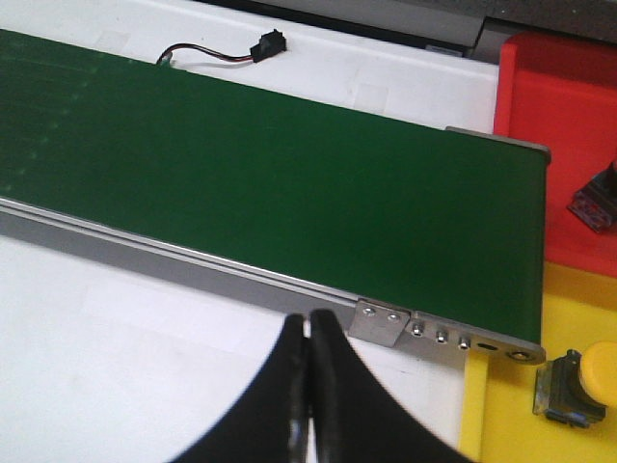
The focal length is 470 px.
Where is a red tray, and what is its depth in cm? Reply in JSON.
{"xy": [557, 81], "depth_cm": 48.6}
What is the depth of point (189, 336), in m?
0.348
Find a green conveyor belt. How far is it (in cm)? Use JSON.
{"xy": [410, 216], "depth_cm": 32.5}
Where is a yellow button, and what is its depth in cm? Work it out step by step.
Pixel: (599, 361)
Endpoints: (598, 342), (598, 401)
Apparent size = 401 − 342 = 59 px
True size ≈ 3.2 cm
Distance from the camera = focal length × true size ÷ apparent size = 470 × 3.2 ÷ 59 = 25.5 cm
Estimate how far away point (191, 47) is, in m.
0.482
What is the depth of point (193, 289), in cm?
36.7
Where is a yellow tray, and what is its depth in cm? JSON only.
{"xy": [502, 431], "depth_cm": 31.9}
